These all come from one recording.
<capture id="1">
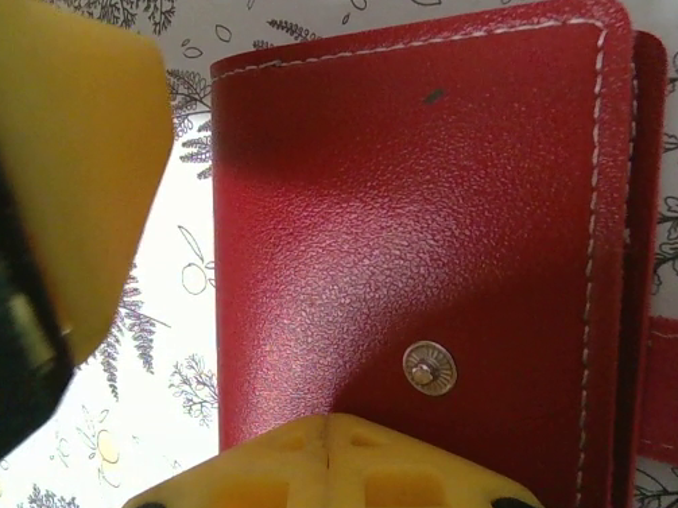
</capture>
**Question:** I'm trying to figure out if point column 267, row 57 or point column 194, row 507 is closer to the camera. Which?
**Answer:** Point column 194, row 507.

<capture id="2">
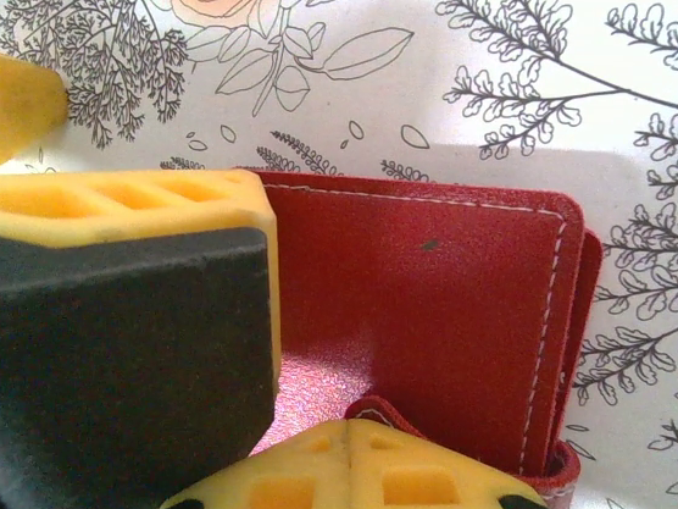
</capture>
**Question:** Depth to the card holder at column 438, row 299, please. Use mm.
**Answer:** 82 mm.

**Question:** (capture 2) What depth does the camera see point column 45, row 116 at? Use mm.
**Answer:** 139 mm.

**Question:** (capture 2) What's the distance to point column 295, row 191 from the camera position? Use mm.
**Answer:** 94 mm.

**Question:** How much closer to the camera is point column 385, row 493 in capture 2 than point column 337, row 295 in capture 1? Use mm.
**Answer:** 23 mm.

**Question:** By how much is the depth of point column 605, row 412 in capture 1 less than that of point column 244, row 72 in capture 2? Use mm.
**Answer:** 43 mm.

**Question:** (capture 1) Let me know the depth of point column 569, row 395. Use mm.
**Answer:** 72 mm.

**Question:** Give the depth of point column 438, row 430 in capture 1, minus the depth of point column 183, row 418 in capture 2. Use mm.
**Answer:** 21 mm.

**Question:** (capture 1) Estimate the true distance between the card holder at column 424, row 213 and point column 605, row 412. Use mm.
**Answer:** 36 mm.

